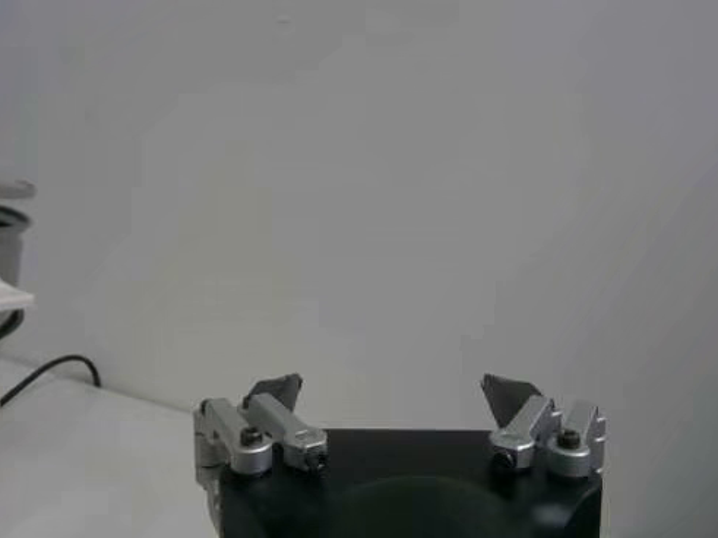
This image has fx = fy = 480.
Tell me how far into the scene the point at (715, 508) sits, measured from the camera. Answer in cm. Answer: About 48.1 cm
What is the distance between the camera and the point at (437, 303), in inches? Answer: About 20.3 in
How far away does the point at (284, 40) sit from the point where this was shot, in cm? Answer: About 52.9 cm
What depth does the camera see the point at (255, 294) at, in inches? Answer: About 22.0 in
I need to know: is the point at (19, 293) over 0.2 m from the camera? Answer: Yes
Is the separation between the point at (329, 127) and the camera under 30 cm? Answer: No
